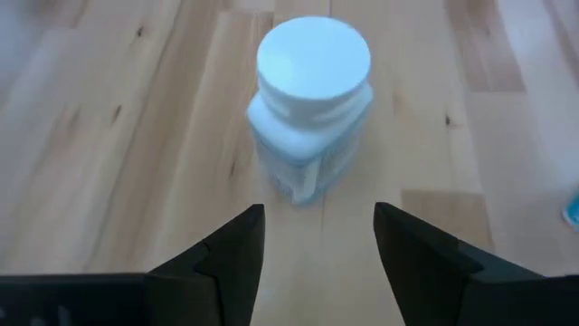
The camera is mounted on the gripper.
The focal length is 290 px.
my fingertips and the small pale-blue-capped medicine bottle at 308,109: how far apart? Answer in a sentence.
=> The small pale-blue-capped medicine bottle at 308,109 lies roughly 1.6 in from the fingertips.
